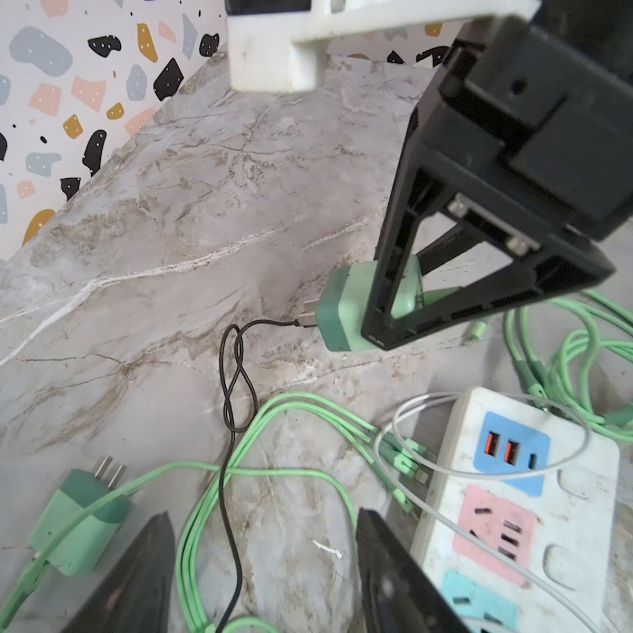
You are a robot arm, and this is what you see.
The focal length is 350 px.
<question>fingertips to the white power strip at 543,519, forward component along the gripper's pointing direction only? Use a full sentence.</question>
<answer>Depth-wise, along the approach, the white power strip at 543,519 lies in front of the fingers by 58 millimeters.</answer>
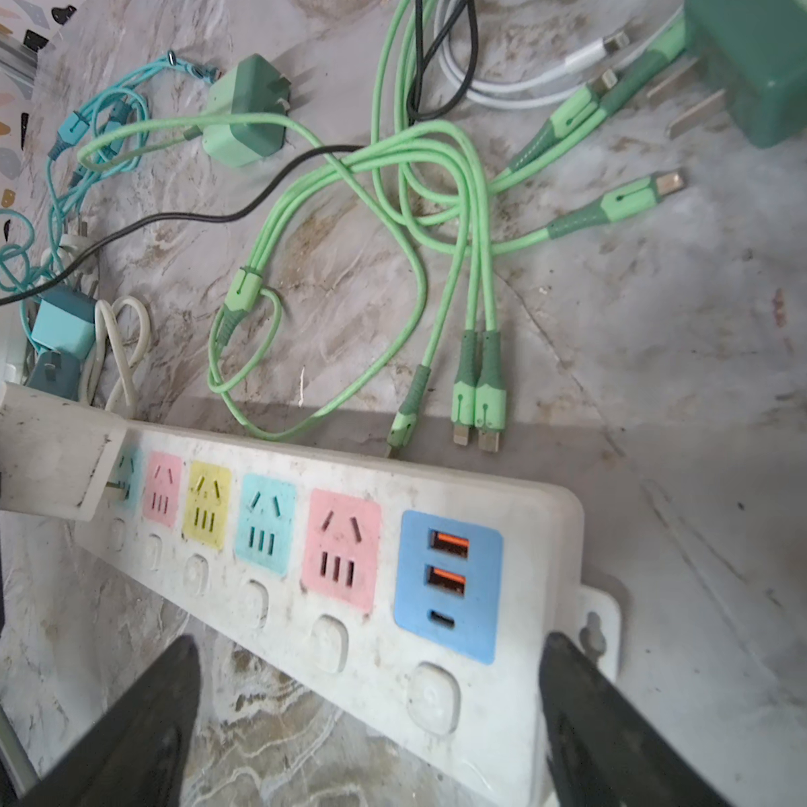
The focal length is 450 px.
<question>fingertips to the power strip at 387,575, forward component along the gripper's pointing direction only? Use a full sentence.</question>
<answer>Depth-wise, along the approach, the power strip at 387,575 lies in front of the fingers by 41 millimeters.</answer>
